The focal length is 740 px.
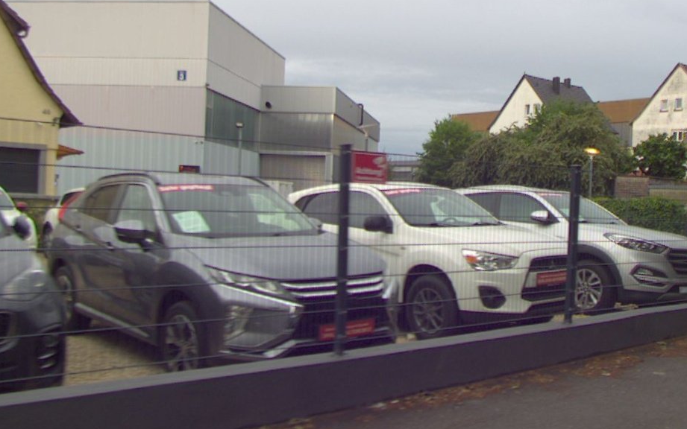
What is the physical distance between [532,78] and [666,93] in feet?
44.3

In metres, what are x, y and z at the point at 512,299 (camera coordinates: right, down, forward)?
(1.61, 0.77, 6.97)

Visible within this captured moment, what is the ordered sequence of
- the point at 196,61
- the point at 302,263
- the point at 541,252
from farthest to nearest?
the point at 196,61
the point at 541,252
the point at 302,263

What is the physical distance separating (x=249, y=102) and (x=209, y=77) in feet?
24.8

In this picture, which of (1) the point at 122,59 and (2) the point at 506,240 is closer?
(2) the point at 506,240

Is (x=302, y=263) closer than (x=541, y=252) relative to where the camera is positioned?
Yes

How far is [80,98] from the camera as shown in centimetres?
4413

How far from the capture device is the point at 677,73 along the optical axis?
5938cm

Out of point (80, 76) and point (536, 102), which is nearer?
point (80, 76)

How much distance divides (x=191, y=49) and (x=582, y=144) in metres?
26.1

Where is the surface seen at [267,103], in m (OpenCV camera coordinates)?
(-5.44, -7.69, 53.28)

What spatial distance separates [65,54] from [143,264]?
137ft

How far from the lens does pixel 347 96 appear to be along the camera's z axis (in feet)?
188

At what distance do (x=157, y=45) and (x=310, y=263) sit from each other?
133 feet

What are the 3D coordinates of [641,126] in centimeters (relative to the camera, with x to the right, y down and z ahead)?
(2526, -719, 6189)

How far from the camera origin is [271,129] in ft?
175

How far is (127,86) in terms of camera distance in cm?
4356

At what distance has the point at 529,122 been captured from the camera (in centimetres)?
5694

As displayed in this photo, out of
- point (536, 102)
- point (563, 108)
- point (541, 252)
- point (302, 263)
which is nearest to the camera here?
point (302, 263)

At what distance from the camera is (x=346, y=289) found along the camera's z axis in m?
4.81

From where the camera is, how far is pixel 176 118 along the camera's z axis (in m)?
43.0

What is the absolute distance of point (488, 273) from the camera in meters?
6.90

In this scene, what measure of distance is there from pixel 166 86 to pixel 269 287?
40007mm
